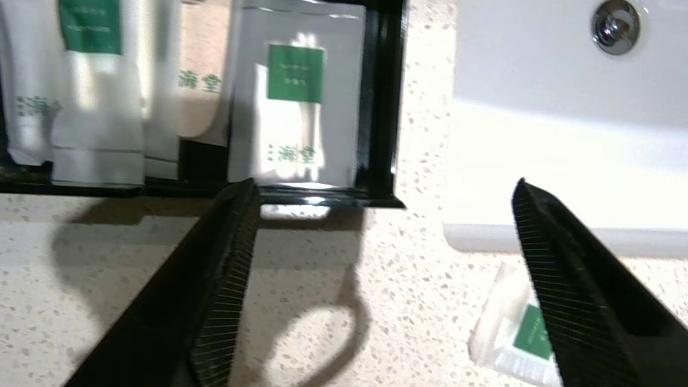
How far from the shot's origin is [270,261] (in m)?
0.262

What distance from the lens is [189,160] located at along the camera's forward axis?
23.8cm

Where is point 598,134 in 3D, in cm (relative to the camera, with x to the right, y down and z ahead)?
(26.8, -6.2, 46.6)

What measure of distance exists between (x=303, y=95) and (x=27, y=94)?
129 millimetres

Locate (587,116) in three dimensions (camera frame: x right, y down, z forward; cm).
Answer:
(25.6, -8.1, 46.6)

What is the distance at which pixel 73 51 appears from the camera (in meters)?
0.209

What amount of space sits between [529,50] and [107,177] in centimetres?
40.9

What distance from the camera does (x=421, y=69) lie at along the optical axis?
0.282 metres

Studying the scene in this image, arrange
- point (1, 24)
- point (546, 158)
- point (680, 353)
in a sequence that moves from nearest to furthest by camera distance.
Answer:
point (680, 353)
point (1, 24)
point (546, 158)

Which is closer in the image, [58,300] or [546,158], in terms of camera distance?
[58,300]

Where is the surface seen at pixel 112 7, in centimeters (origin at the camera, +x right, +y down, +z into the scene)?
(-10.7, -8.6, 21.1)

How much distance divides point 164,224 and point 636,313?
0.756 feet

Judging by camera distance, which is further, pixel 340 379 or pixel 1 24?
pixel 340 379

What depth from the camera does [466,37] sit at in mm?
436

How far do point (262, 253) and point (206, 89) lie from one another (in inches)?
3.77

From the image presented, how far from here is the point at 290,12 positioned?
0.242 metres

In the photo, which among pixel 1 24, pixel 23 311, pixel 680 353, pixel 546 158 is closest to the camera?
pixel 680 353

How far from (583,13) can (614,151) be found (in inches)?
5.83

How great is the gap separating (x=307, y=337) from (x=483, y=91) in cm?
30.4

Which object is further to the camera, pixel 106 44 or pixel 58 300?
pixel 58 300

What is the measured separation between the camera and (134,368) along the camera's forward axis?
65mm

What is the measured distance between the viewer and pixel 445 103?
0.934 ft

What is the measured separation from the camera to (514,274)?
291 millimetres
